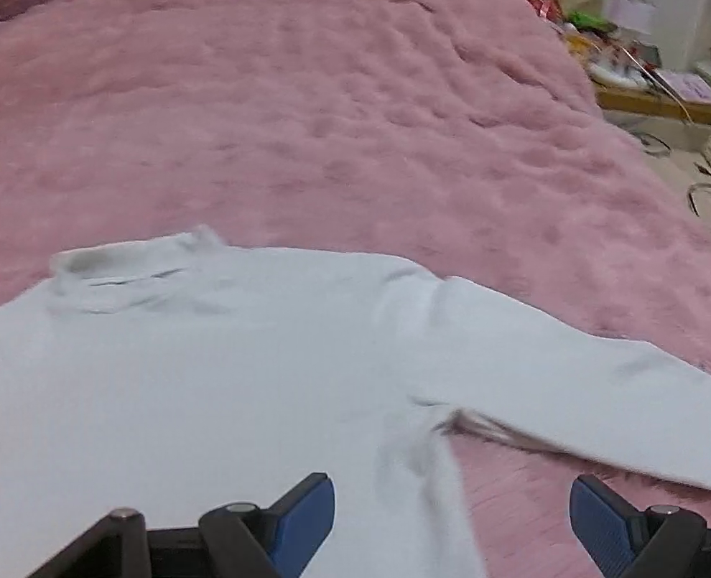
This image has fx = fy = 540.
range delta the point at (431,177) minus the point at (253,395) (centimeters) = 24.5
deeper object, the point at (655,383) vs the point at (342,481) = point at (655,383)
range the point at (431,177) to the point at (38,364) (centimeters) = 43.6
